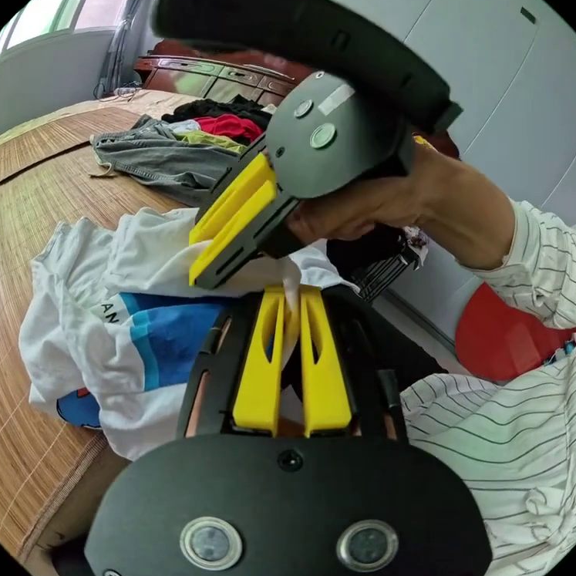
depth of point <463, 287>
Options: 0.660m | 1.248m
1.248m
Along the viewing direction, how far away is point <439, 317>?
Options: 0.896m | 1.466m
1.466m
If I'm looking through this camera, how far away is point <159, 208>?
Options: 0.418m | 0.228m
0.418m
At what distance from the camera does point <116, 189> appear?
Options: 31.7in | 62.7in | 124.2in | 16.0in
16.0in
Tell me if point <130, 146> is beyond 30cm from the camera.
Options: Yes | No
Yes
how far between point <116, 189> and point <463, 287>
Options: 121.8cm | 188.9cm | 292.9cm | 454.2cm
188.9cm
